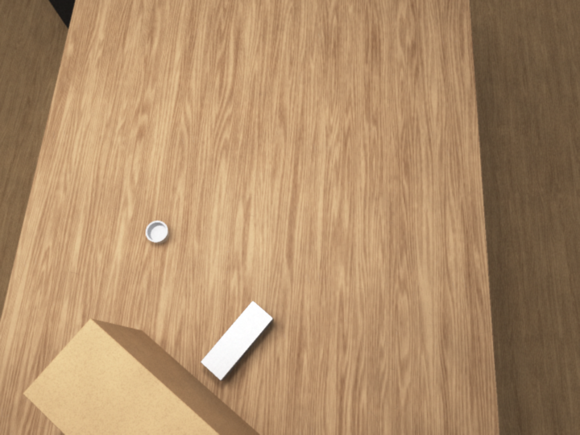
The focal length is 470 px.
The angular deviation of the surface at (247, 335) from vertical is 90°.
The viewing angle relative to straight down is 17°.
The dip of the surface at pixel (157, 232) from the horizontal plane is 1°.
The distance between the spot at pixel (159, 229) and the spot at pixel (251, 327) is 20.2 cm.
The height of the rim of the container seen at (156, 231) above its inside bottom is 1.3 cm.
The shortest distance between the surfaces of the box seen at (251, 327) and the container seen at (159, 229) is 15.8 cm.
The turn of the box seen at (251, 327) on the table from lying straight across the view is 50°.
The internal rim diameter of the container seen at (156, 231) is 2.8 cm.
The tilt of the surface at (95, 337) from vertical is 90°.
